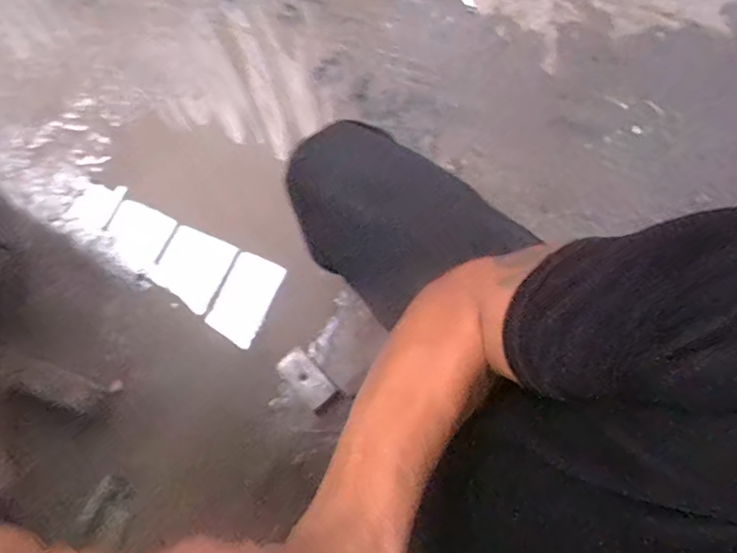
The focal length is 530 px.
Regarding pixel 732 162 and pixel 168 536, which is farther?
pixel 732 162

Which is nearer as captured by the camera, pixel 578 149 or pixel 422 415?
pixel 422 415

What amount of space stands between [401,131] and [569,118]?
30.5 centimetres

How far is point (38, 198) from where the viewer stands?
89.8cm

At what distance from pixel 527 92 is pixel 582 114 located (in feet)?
0.346

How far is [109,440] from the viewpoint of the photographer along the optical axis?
0.789m

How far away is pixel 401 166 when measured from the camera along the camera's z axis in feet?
2.035

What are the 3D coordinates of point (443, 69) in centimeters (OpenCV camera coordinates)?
(13.3, -36.7, 94.6)

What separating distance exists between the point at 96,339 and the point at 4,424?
159mm

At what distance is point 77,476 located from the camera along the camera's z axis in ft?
2.466

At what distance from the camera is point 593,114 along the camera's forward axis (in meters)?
0.950

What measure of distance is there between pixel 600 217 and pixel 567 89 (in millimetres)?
242

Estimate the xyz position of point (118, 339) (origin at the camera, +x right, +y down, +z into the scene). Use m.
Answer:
(-0.386, 0.098, 0.825)

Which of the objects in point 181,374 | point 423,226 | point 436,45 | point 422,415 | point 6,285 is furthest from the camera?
point 436,45

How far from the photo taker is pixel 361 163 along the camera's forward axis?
62.4 cm

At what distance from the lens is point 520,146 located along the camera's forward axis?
0.929 m

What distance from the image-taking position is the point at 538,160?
92.4cm

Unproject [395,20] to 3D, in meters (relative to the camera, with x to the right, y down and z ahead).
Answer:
(0.049, -0.470, 0.982)

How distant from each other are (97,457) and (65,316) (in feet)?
0.691

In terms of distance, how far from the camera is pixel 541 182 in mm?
915

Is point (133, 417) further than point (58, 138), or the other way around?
point (58, 138)

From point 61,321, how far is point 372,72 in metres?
0.648

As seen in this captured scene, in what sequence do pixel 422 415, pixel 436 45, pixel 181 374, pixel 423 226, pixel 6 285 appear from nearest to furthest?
pixel 422 415, pixel 423 226, pixel 6 285, pixel 181 374, pixel 436 45
